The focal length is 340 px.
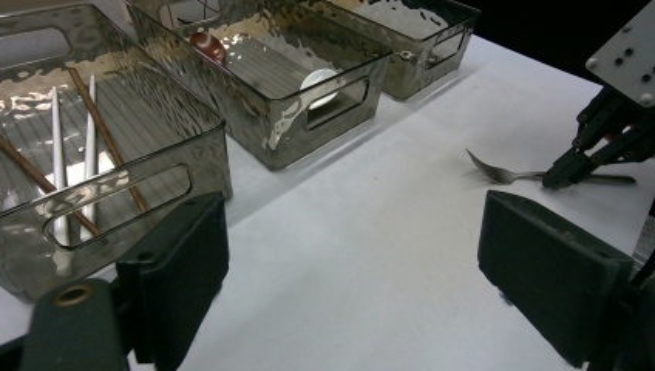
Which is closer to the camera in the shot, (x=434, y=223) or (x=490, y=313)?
(x=490, y=313)

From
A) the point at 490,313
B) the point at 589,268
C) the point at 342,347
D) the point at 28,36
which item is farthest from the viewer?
the point at 28,36

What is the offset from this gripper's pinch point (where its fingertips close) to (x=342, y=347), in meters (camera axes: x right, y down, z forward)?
(0.000, 0.093, 0.095)

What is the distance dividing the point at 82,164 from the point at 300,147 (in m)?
0.19

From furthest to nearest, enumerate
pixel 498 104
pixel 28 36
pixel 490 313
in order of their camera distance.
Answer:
pixel 498 104 > pixel 28 36 > pixel 490 313

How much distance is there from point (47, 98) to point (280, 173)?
264mm

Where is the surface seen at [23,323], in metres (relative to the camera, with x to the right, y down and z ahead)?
(-0.181, 0.082, 0.199)

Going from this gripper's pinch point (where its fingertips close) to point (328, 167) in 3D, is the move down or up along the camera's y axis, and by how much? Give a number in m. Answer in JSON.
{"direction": "up", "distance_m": 0.025}

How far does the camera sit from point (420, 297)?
237 mm

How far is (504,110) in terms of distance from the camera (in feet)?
1.37

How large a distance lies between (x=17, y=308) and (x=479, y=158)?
0.39 metres

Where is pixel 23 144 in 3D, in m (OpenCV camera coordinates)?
(-0.271, -0.037, 0.297)

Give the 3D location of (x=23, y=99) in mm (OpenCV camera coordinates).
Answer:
(-311, -89, 341)

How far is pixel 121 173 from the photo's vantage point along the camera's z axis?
19.3 cm

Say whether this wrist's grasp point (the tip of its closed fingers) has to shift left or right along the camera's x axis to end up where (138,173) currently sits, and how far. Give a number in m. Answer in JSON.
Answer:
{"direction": "left", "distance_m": 0.123}

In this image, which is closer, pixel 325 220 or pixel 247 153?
pixel 325 220

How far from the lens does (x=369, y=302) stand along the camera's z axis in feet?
0.76

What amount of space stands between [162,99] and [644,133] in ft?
1.33

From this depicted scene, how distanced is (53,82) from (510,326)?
0.49 meters

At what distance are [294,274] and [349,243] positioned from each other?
5.1 cm

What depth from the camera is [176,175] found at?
0.951 ft

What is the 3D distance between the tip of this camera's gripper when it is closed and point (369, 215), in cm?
17.2

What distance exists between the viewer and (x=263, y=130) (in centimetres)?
27.8

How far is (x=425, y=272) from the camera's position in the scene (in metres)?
0.25

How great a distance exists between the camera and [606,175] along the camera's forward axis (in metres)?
0.35

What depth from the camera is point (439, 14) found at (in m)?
0.47
